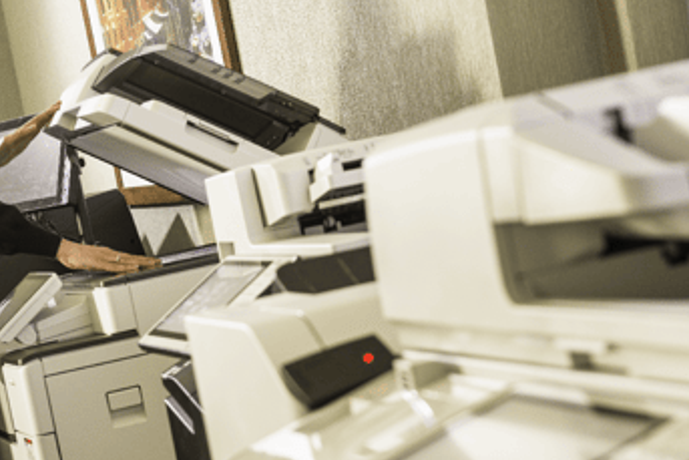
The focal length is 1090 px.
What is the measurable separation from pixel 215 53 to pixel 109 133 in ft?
3.33

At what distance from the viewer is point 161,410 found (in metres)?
1.97

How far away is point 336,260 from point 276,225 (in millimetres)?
239

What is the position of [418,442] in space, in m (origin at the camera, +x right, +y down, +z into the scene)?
(0.06, 0.17, 0.89)

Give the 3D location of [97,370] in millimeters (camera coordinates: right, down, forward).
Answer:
(-444, 252, 1930)

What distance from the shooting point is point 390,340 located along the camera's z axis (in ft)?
4.07

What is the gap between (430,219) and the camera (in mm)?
987

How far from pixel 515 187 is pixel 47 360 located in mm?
1239

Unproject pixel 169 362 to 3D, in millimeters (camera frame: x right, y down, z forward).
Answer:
(-321, 243, 1985)

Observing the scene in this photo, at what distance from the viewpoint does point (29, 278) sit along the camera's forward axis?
2166 millimetres

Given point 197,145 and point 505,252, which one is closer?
point 505,252

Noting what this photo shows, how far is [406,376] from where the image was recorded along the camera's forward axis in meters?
1.07

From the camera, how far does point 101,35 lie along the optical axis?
12.1 feet

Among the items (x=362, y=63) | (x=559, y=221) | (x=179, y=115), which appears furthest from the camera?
(x=362, y=63)

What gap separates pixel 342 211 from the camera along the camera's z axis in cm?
162

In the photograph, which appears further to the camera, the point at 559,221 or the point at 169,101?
the point at 169,101

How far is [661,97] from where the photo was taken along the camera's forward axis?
2.80 feet

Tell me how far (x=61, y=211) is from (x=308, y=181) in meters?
1.27

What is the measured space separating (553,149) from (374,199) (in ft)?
0.94

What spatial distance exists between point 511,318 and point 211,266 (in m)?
1.21

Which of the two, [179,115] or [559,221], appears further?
[179,115]

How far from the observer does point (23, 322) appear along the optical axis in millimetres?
1972

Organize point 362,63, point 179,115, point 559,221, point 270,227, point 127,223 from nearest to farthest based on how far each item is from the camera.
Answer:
point 559,221 → point 270,227 → point 179,115 → point 362,63 → point 127,223
